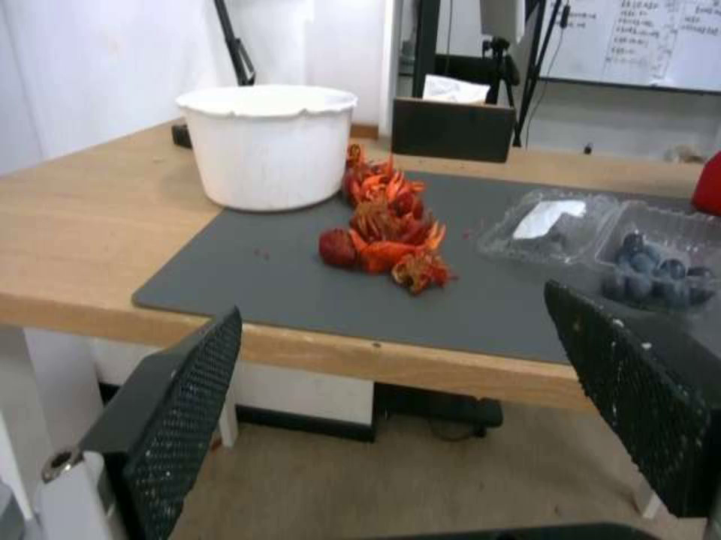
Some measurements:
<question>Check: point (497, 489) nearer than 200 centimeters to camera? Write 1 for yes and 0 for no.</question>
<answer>1</answer>
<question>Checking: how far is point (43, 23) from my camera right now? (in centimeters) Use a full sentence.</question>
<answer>The estimated depth of point (43, 23) from the camera is 84.9 centimeters.</answer>
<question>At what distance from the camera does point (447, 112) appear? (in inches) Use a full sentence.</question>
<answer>Seen from the camera, point (447, 112) lies at a depth of 26.3 inches.</answer>
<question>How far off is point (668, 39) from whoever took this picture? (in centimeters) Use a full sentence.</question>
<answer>The range from the camera to point (668, 39) is 214.8 centimeters.</answer>
